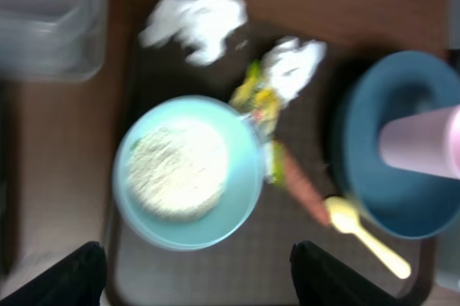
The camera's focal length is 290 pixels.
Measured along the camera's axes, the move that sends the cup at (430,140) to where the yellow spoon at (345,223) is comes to 61 mm left, 90 mm down and 42 mm forward.
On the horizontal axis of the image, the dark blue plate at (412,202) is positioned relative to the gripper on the right.
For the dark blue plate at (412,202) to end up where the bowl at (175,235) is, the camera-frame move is 279 mm left, 9 mm down and 108 mm back.
